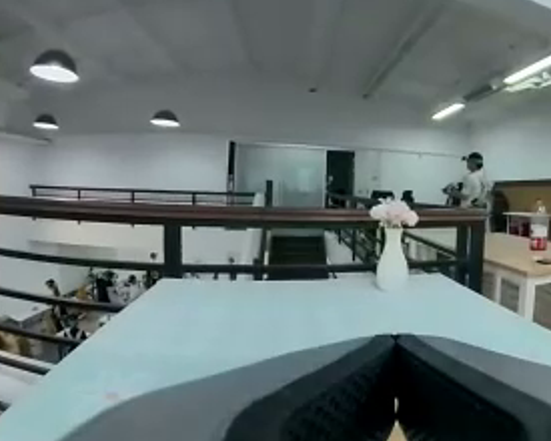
<question>Locate a white vase with one point.</question>
<answer>column 391, row 257</answer>
